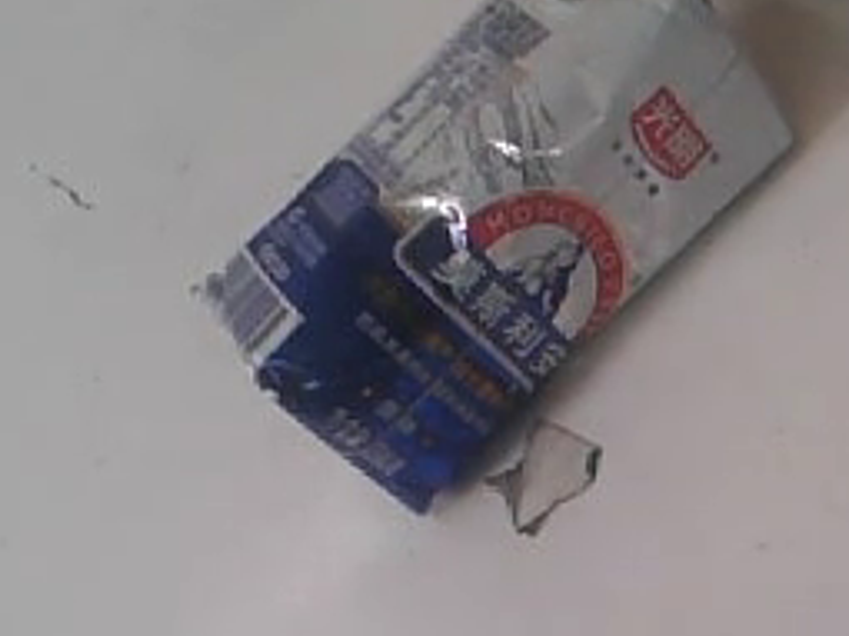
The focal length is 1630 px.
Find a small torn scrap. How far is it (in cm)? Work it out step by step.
Position in the image: (561, 467)
Endpoints: (511, 516), (581, 436)
Apparent size = √((581 - 511)² + (516 - 436)²) = 106 px
True size ≈ 2.0 cm
Depth = focal length × true size / apparent size = 1630 × 2.0 / 106 = 30.8 cm
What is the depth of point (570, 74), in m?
0.274
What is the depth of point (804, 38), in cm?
31.9
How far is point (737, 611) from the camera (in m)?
0.263
